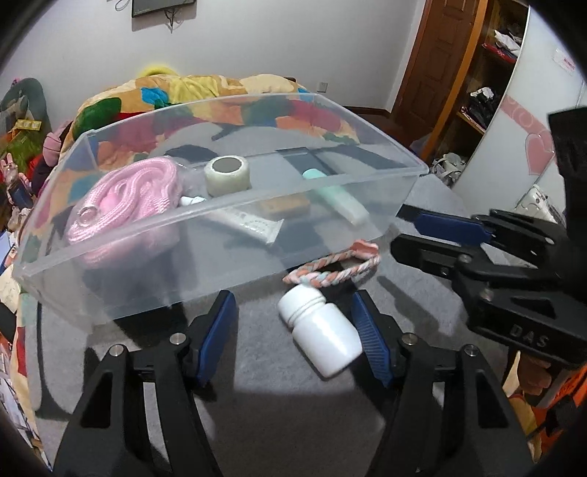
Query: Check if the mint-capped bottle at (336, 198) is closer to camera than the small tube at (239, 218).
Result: No
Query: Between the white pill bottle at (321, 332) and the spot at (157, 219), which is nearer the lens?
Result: The spot at (157, 219)
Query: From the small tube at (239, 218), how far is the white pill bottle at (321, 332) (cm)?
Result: 6.7 cm
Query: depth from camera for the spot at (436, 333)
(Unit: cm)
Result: 12.9 cm
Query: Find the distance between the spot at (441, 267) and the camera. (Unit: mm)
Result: 98 mm
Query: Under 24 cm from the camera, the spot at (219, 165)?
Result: Yes
